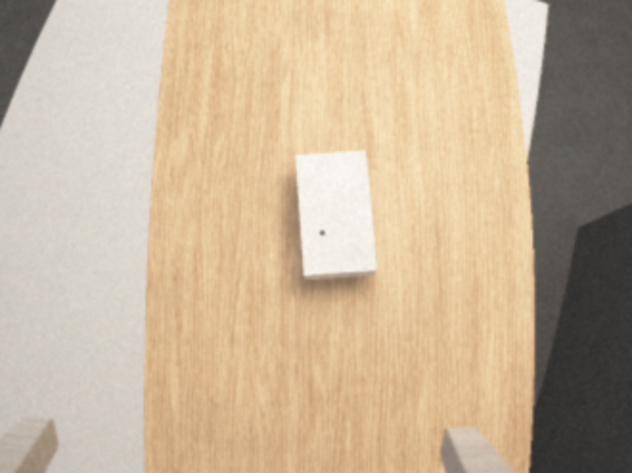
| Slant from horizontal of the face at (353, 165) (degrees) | 0 |
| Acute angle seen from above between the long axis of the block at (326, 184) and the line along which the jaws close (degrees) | 86 |
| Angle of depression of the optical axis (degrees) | 80 |
